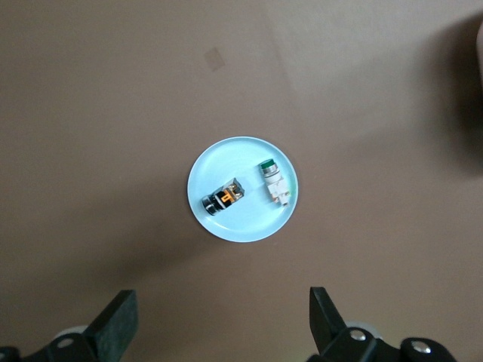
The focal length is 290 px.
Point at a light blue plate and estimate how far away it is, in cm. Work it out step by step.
Pixel: (253, 218)
Endpoints: (187, 189), (297, 189)
Span in the image = 297 − 187 = 110 px
Actual span ≈ 18.5 cm
Distance from the camera = focal length × actual span / span in the image = 290 × 18.5 / 110 = 48.8 cm
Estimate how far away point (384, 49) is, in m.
0.450
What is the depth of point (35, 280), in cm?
54.9
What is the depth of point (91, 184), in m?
0.503
